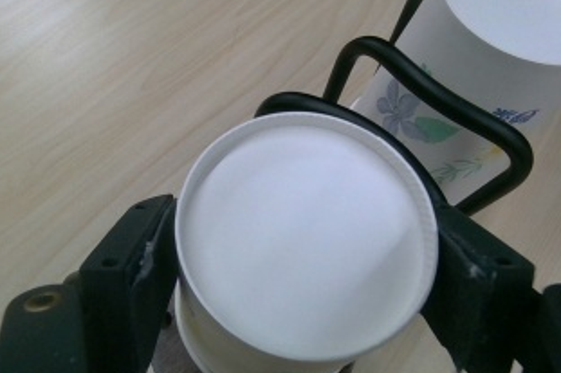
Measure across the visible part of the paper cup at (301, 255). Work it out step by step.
Physical span ≈ 5.2 cm
Opposite edges: (181, 258), (436, 253)
Span in the image = √((436 - 181)² + (258 - 253)²) = 255 px
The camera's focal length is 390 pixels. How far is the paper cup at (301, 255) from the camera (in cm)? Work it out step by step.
Distance from the camera = focal length × physical span / span in the image = 390 × 5.2 / 255 = 8.0 cm
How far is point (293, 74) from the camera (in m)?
0.282
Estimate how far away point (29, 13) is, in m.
0.291
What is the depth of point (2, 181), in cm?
23.3
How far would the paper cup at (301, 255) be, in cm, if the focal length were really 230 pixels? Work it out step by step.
Distance from the camera = focal length × physical span / span in the image = 230 × 5.2 / 255 = 4.7 cm
